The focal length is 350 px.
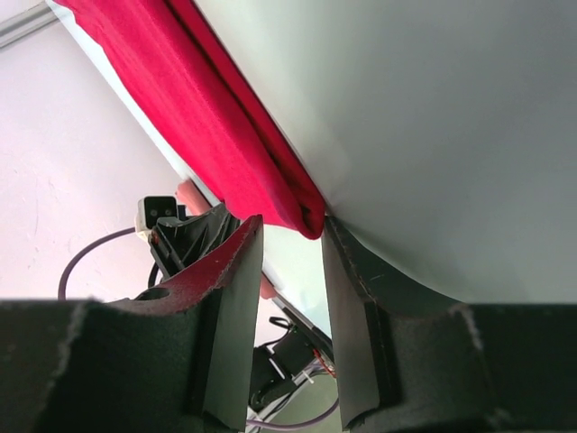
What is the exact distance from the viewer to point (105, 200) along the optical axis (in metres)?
0.844

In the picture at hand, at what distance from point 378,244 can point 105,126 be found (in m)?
0.872

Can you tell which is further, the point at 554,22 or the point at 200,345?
the point at 200,345

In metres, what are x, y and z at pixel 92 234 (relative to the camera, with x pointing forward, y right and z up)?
(0.844, -0.483, -0.036)

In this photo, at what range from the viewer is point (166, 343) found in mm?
52

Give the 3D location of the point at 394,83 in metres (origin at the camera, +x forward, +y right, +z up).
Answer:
(0.074, 0.021, 0.028)

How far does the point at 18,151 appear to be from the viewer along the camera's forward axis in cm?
77.0

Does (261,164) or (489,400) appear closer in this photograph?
(489,400)

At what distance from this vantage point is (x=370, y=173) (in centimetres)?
10.3

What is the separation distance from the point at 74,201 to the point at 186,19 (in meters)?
0.839

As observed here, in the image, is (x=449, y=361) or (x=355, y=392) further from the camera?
(x=355, y=392)

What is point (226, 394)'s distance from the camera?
0.289 feet

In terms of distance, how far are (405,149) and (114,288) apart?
93.5 cm

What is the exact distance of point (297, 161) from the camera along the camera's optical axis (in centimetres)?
14.1

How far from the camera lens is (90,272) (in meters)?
0.850

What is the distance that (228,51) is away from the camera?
133 millimetres

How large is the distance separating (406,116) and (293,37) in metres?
0.039

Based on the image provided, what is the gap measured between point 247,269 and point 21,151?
89.4 centimetres

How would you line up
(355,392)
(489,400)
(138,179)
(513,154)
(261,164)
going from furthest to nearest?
(138,179) → (261,164) → (355,392) → (513,154) → (489,400)

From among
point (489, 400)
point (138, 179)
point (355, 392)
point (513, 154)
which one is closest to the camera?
point (489, 400)

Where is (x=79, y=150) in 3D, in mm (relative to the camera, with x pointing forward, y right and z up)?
(813, -496, 161)

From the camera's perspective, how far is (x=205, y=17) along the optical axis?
12.9 centimetres
